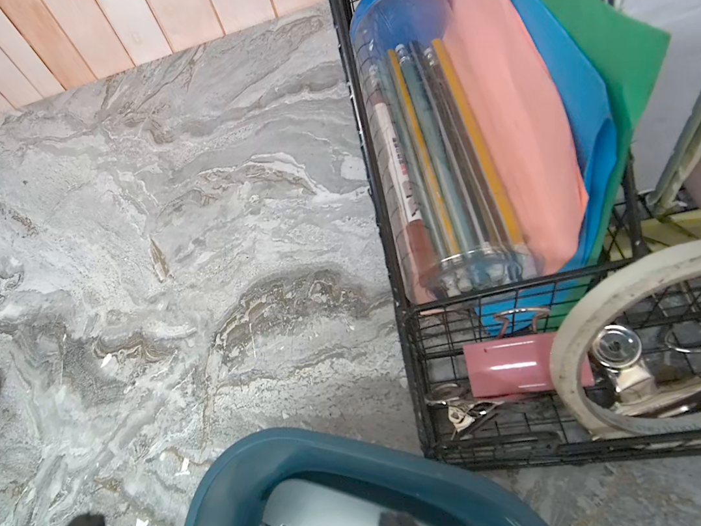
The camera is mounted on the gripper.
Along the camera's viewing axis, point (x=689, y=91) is 228 millimeters out.
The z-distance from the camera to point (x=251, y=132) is 409 millimeters.
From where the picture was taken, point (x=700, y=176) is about 265 millimeters away.
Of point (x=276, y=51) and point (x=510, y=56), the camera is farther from point (x=276, y=51).
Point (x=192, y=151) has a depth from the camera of 418 millimeters.
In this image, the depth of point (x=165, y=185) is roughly 406 millimeters.
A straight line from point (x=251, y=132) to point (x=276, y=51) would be 99 millimeters long.
